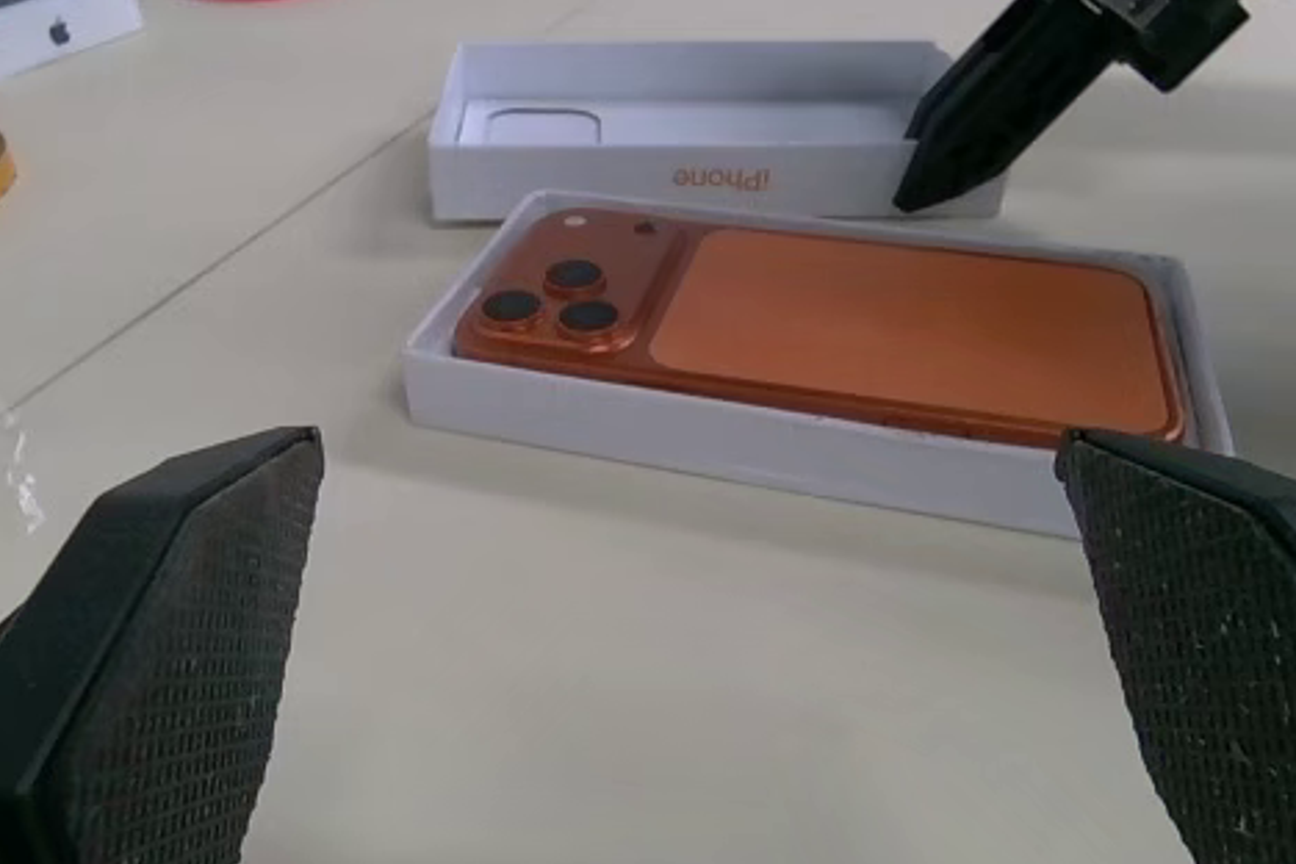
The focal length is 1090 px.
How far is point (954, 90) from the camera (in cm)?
31.9
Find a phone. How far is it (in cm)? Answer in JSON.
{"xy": [704, 286], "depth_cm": 26.6}
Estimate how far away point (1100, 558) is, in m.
0.095
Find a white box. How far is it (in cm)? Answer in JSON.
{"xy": [746, 444], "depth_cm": 23.2}
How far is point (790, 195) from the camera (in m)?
0.337
